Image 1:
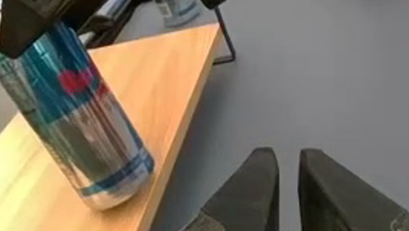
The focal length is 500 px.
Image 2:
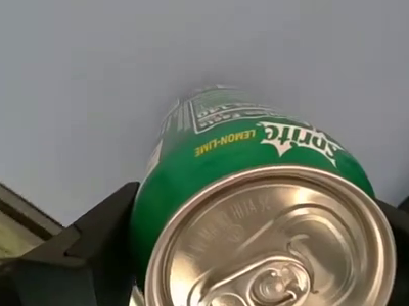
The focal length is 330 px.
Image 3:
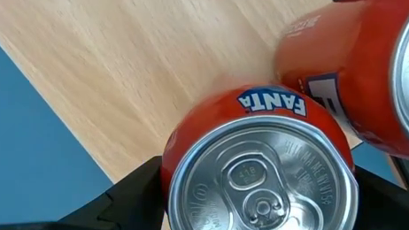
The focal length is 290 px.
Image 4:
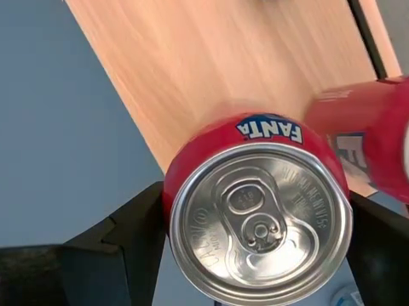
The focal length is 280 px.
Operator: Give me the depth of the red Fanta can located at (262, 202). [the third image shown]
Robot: 79 mm
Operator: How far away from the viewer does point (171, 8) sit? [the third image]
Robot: 182 mm
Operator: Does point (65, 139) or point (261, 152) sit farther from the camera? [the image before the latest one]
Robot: Point (65, 139)
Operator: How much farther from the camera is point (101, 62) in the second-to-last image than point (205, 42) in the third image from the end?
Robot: 49 mm
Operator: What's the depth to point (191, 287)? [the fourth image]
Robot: 299 mm
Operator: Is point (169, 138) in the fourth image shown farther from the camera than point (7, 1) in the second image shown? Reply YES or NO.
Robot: YES
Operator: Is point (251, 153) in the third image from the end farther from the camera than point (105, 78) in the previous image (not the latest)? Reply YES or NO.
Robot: NO
